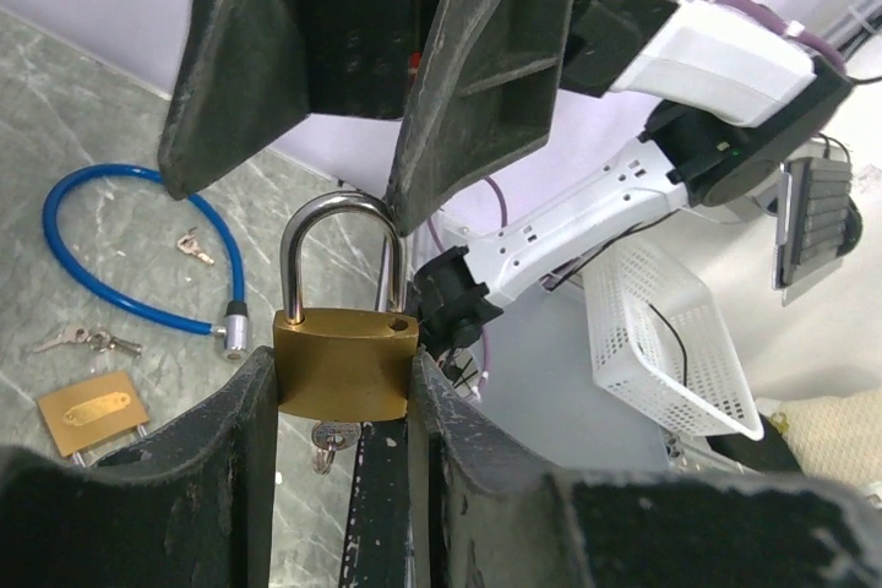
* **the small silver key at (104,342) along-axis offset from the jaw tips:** 0.176 m.
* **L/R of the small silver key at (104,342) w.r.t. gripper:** Left.
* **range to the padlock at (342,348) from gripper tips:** 0.019 m.
